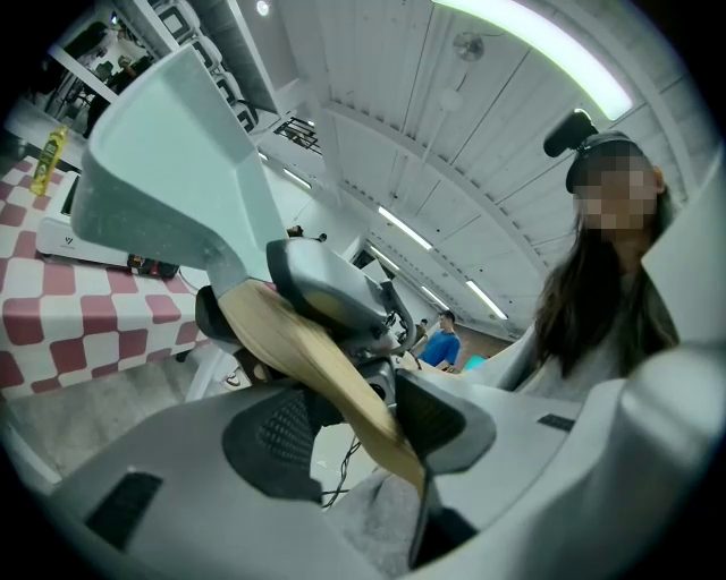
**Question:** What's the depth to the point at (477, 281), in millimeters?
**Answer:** 3328

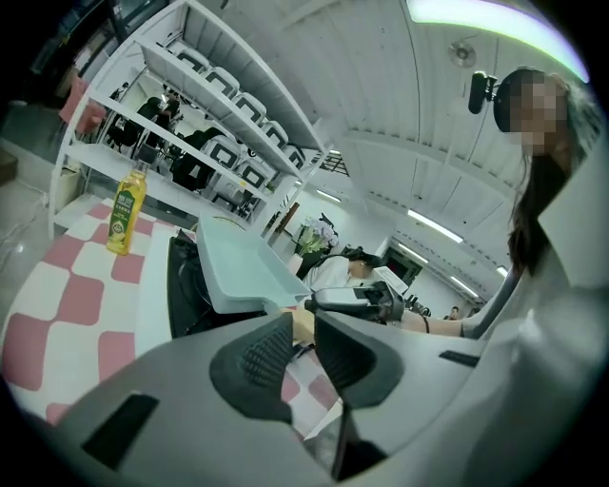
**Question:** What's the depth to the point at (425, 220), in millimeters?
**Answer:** 2278

